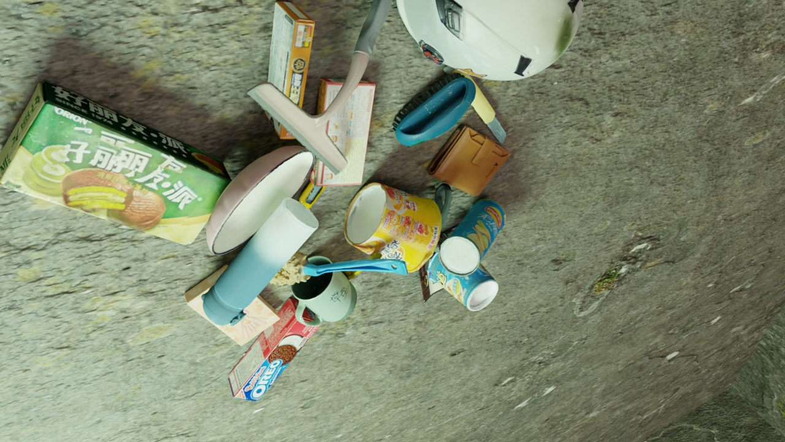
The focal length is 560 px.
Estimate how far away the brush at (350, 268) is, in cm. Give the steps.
Opposite edges: (271, 279), (406, 267)
True span parallel to the image plane ≈ 21.1 cm
Span in pixels = √((406 - 271)² + (279 - 267)²) = 136 px
Depth = focal length · true span / span in pixels = 560 · 21.1 / 136 = 86.9 cm
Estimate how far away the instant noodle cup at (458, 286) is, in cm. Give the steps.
Opposite edges: (429, 260), (493, 299)
True span parallel to the image plane ≈ 13.9 cm
Span in pixels = √((493 - 429)² + (299 - 260)²) = 75 px
Depth = focal length · true span / span in pixels = 560 · 13.9 / 75 = 103.8 cm
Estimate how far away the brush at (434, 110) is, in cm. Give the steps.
Opposite edges: (397, 139), (473, 82)
True span parallel to the image plane ≈ 14.5 cm
Span in pixels = √((473 - 397)² + (139 - 82)²) = 95 px
Depth = focal length · true span / span in pixels = 560 · 14.5 / 95 = 85.5 cm
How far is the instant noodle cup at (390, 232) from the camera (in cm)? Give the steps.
Opposite edges: (345, 218), (446, 218)
True span parallel to the image plane ≈ 16.6 cm
Span in pixels = 446 - 345 = 101 px
Depth = focal length · true span / span in pixels = 560 · 16.6 / 101 = 92.0 cm
